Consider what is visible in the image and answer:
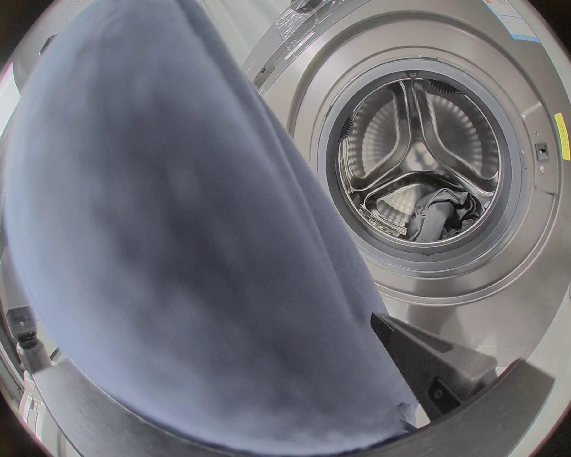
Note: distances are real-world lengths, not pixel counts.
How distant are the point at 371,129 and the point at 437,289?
0.464 m

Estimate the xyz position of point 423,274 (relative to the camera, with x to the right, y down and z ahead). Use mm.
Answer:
(233, 78, 216)

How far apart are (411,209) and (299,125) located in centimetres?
42.1

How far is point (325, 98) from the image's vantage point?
0.219m

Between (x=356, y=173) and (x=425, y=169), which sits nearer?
(x=425, y=169)

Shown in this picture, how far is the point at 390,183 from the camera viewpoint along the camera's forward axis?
1.476ft

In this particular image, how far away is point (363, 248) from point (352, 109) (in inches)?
9.86

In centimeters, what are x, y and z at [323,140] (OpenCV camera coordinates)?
(6.3, -14.9, 25.3)

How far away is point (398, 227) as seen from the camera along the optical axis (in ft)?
1.536

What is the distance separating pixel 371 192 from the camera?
0.513 m

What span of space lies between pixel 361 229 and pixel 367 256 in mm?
58

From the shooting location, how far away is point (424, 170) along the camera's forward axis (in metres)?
0.353

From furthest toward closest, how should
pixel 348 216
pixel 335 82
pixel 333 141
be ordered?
pixel 348 216, pixel 333 141, pixel 335 82

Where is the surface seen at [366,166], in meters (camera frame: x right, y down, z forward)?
(0.270, -0.207, 0.489)

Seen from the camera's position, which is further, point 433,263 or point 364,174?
point 364,174

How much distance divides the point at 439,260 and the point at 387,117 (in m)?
0.414

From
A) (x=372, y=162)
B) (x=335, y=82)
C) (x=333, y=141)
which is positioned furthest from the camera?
(x=372, y=162)

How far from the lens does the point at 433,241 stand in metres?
0.270

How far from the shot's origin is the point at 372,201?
526mm

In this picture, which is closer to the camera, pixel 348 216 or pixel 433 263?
pixel 433 263

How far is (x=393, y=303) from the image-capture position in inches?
11.05

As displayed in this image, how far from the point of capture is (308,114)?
252mm

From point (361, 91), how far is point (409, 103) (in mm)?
297
